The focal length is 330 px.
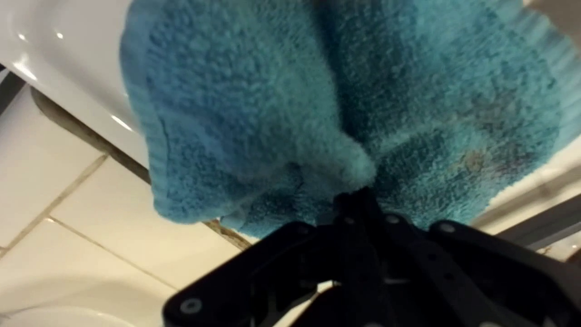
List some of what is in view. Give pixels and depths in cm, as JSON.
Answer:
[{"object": "towel", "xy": [253, 90], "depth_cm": 11.4}]

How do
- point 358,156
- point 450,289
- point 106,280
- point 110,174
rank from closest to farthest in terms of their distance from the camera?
point 450,289 → point 358,156 → point 110,174 → point 106,280

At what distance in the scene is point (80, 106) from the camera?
14.4 centimetres

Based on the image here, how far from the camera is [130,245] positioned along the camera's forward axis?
19.2cm

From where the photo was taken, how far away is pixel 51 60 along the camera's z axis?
13.2 centimetres

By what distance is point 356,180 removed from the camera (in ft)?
0.457

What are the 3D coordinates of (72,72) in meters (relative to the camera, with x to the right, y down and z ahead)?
(-0.089, -0.038, 0.136)

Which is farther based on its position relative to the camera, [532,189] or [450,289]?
[532,189]

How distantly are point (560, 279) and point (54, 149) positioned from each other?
0.651ft

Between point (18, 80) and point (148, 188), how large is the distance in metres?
0.069

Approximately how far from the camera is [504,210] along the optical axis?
223 mm

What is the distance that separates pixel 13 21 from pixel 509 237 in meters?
0.294

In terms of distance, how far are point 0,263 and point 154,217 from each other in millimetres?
104

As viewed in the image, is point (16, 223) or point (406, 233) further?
point (16, 223)

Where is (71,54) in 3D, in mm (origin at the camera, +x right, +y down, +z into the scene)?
(-88, -44, 132)

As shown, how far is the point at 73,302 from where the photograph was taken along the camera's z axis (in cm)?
22.1

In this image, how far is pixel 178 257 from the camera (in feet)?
0.655

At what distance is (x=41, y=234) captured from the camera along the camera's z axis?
0.185 meters
